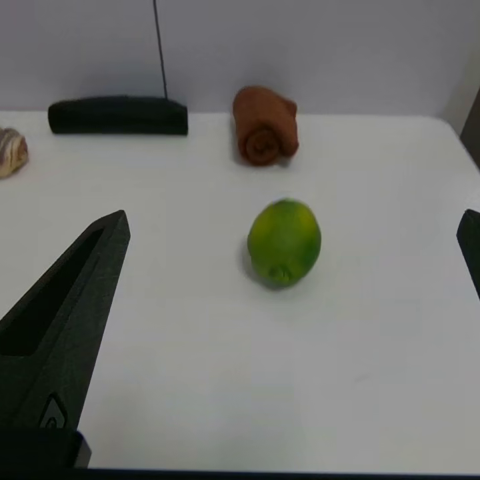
To pick up the towel, how wide is it across, in m?
Answer:
0.073
